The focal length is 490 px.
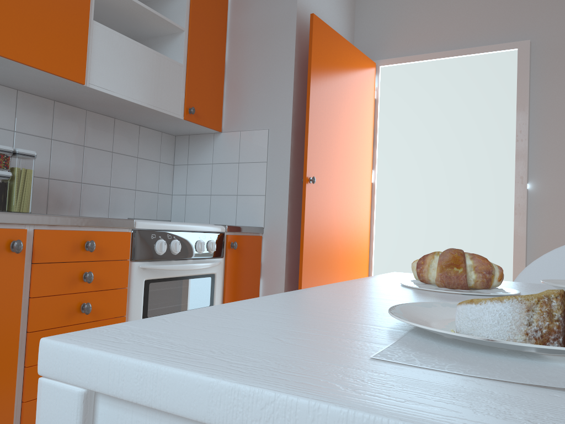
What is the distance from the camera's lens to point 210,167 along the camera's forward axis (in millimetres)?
2916

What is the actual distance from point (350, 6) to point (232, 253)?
204 cm

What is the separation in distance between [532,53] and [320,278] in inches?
73.3

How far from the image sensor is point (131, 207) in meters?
2.75

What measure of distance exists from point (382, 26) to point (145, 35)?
167 centimetres

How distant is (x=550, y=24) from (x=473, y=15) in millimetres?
448

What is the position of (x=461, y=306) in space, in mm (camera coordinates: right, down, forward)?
(145, 74, 365)

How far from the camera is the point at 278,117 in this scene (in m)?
2.72

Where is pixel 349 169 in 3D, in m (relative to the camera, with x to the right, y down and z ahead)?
(0.51, -0.23, 3.03)

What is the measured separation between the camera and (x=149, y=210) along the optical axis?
2878 mm

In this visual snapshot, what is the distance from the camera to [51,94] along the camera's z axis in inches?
86.6

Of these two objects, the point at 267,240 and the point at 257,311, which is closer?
the point at 257,311

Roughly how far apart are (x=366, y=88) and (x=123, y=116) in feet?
5.20

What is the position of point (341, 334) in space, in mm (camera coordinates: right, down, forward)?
(54, 94, 358)

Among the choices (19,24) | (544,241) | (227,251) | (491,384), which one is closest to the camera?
(491,384)

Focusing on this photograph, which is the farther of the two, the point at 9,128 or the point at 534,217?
the point at 534,217

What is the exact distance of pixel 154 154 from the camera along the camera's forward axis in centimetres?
291

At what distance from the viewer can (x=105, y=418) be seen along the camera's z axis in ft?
0.94

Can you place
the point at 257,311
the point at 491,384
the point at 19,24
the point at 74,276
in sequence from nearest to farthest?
the point at 491,384 → the point at 257,311 → the point at 74,276 → the point at 19,24

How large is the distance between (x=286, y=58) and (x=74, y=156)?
124 centimetres

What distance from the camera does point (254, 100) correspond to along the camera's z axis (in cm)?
280

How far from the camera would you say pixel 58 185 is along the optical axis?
2.34 m
